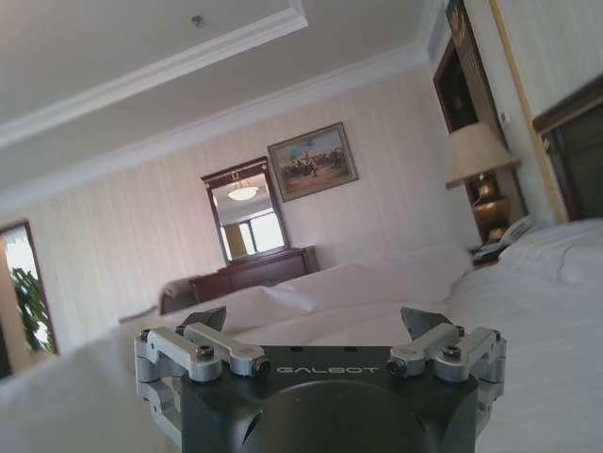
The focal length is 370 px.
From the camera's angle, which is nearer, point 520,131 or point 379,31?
point 520,131

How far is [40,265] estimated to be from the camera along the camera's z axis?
170.26 inches

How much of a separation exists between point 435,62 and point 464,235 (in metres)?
1.593

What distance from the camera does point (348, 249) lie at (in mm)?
3665

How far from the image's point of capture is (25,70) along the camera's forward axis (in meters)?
2.584

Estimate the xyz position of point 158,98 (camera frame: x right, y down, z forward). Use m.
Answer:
(-1.212, -1.152, 3.227)

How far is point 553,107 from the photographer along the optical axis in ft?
5.140

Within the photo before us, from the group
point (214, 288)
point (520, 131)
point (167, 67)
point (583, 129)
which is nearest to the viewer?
point (583, 129)

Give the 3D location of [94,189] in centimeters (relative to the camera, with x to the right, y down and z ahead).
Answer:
(-230.9, -46.3, 419.6)

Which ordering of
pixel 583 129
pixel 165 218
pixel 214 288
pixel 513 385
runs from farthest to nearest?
pixel 165 218, pixel 214 288, pixel 583 129, pixel 513 385

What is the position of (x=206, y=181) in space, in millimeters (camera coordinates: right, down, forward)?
(-939, -501, 3860)

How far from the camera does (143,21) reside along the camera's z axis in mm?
2426

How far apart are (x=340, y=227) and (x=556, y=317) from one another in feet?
9.352

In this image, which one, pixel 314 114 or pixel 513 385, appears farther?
pixel 314 114

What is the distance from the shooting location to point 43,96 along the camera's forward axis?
9.646 ft

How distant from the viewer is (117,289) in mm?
4139

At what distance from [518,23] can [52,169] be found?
4.475 meters

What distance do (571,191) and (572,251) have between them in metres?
0.736

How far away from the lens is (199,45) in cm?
284.2

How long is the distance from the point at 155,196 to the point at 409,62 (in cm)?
296.3

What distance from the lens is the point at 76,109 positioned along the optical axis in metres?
3.102

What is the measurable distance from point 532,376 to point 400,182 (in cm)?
309.2

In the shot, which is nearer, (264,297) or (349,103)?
(264,297)
